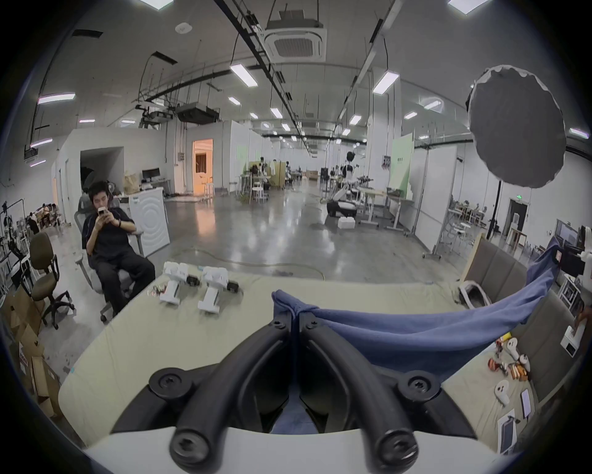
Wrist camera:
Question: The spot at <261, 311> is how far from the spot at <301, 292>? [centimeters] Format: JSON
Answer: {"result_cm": 22.8}

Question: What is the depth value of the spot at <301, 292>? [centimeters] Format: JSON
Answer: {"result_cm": 83.5}

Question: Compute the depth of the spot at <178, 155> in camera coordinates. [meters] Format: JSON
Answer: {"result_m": 5.436}

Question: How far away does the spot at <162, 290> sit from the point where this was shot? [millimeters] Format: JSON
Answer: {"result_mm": 703}

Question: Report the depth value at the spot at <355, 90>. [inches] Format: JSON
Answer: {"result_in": 173.1}

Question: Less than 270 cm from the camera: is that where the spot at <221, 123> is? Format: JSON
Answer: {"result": false}

